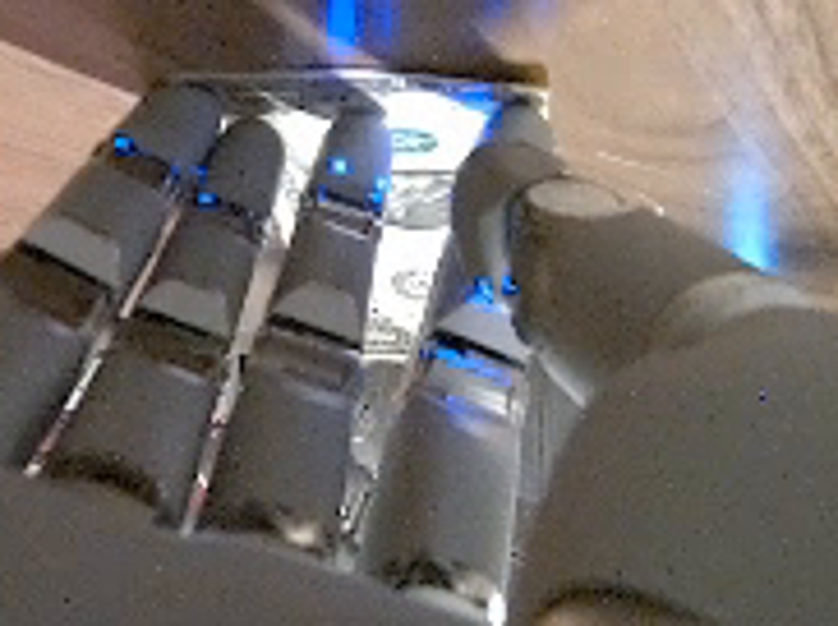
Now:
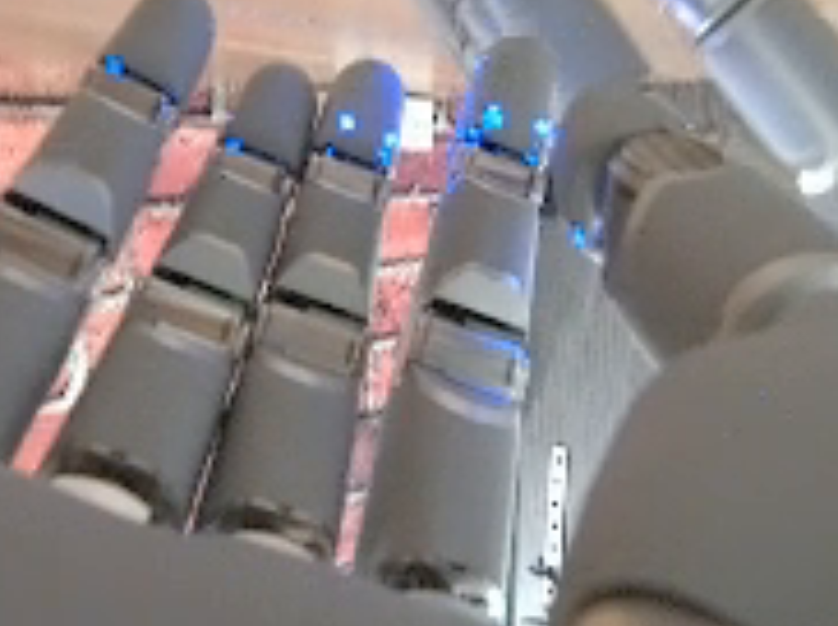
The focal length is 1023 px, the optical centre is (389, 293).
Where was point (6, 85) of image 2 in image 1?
out of view
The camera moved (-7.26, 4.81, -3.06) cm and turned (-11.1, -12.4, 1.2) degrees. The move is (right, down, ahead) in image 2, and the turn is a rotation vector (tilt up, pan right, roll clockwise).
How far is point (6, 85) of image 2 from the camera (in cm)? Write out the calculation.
Match in image 1: out of view, so can't triangulate
Estimated depth ~ 74.6 cm
